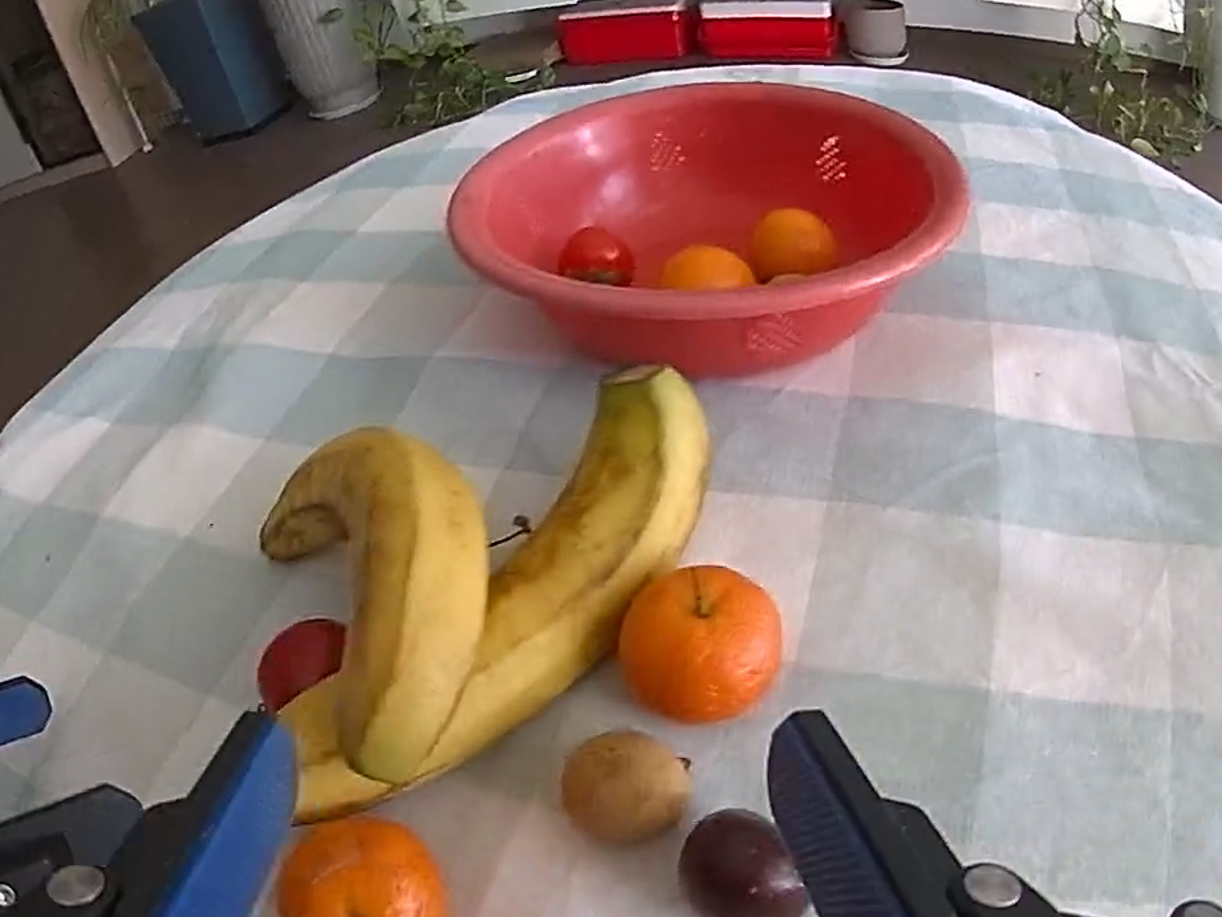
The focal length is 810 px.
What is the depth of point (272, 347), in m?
0.358
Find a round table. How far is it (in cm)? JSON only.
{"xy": [1192, 442], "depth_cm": 20.4}
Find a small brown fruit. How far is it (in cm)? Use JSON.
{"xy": [625, 787], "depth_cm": 16.5}
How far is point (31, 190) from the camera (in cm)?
288.5
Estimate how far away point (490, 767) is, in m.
0.196
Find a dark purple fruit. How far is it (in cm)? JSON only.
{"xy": [741, 873], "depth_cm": 14.3}
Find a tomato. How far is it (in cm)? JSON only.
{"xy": [300, 661], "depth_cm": 20.2}
